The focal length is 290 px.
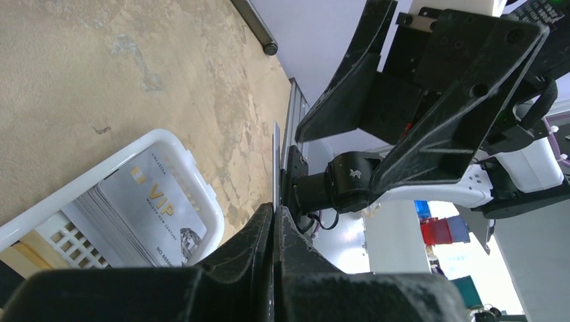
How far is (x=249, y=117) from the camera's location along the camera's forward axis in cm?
43.9

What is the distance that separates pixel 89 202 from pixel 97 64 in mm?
117

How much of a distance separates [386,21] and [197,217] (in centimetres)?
21.0

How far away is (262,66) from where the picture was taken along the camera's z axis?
537 mm

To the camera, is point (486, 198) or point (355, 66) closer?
point (355, 66)

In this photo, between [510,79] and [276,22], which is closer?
[510,79]

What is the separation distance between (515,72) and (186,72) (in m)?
0.299

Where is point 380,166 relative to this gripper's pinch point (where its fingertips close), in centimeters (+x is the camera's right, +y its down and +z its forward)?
(5.9, -2.2, 1.4)

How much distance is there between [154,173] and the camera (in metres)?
0.209

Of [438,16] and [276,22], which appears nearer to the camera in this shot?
[438,16]

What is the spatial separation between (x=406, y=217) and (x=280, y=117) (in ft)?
7.976

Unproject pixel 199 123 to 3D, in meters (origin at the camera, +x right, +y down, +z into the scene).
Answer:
(-0.102, -0.046, 0.325)

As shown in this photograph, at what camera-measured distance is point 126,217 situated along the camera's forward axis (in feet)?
0.594

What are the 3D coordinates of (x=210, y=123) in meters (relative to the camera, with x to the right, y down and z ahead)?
(-0.095, -0.047, 0.343)

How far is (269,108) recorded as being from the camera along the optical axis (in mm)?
522

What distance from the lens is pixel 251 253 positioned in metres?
0.084

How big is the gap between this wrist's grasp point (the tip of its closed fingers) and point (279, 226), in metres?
0.040

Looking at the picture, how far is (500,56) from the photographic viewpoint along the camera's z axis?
0.161 metres

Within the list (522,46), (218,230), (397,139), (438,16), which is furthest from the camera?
(218,230)

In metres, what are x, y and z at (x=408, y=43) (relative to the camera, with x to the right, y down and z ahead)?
(0.088, -0.089, 0.213)

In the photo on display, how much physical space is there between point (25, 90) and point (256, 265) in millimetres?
196

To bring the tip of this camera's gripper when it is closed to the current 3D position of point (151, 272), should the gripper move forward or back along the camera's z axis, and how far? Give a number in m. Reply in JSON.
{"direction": "back", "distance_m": 0.115}

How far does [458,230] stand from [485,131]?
2.698 m

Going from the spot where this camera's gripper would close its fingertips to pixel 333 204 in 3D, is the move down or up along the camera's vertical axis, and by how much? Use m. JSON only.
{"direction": "down", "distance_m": 0.039}

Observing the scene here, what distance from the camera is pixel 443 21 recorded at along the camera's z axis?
0.623ft

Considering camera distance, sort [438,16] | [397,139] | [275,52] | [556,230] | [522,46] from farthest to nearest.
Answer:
[556,230] → [275,52] → [397,139] → [438,16] → [522,46]

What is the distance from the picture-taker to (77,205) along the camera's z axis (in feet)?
0.577
